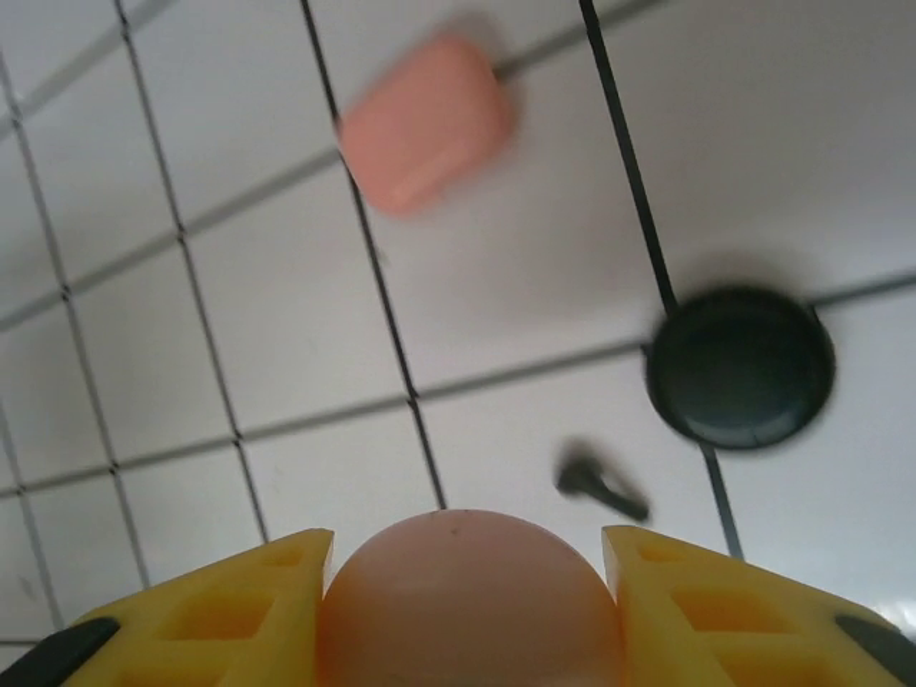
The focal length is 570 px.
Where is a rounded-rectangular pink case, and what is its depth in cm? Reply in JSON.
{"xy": [425, 122], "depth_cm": 18.2}
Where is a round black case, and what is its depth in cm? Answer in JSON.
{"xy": [740, 367], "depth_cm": 15.6}
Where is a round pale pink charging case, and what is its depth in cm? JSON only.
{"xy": [468, 601], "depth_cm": 8.8}
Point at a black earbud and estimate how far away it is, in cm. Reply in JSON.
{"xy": [601, 487], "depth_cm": 18.7}
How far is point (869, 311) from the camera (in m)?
0.153
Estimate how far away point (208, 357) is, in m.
0.267
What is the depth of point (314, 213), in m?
0.230
